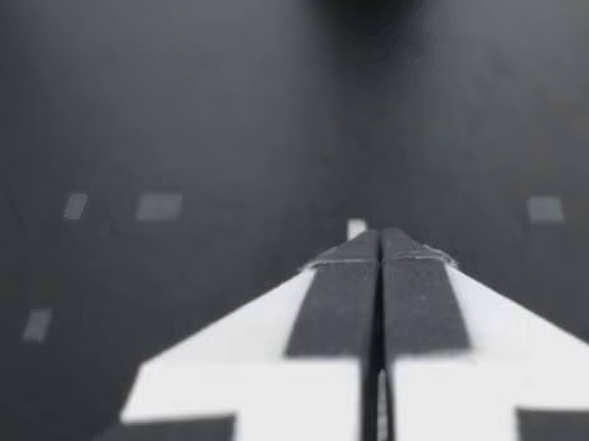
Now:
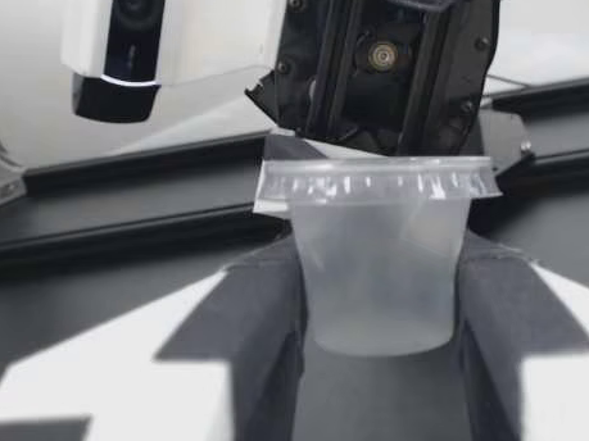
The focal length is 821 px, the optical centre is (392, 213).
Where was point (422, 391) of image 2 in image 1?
[356, 106]
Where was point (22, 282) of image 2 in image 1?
out of view
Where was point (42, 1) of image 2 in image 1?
out of view
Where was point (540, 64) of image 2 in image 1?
out of view
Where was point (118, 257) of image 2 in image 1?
out of view
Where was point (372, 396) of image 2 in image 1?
[313, 103]
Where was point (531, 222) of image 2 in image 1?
out of view
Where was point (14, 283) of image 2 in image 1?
out of view
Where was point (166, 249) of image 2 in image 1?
out of view
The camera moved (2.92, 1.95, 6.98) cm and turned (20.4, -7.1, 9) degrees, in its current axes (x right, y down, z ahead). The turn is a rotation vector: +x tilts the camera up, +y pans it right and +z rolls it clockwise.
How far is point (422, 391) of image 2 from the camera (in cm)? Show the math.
Same point in image 1: (356, 106)
Lens distortion: small
Without the rotation = (356, 106) rotated by (-20.4, 7.1, -9) degrees = (466, 400)
Parallax in x = 466 − 422 = 44 px
Pixels from centre = 466 − 392 = 74 px
Depth = (focal length × move right − pixels from centre × move ahead) ÷ parallax = (821 × 2.92 − 74 × 6.98) ÷ 44 = (2397.32 − 516.52) ÷ 44 = 1880.8 ÷ 44 = 42.7 cm
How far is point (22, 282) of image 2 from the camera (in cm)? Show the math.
Same point in image 1: out of view, so can't triangulate
Depth ≈ 64.1 cm
